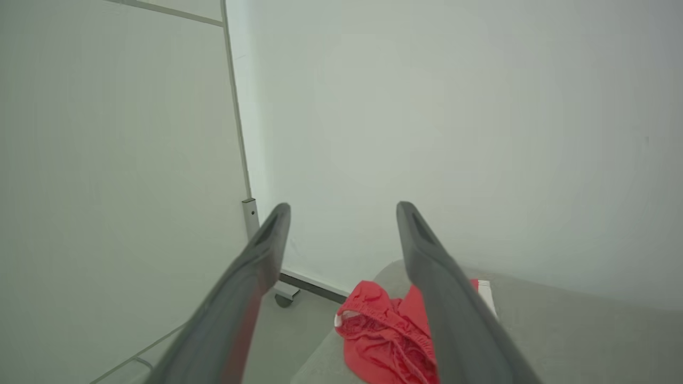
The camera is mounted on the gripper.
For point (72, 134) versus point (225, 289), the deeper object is point (72, 134).
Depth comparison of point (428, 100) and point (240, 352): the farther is point (428, 100).
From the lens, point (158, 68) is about 61 cm away.
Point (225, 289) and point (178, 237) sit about 76 cm from each other.
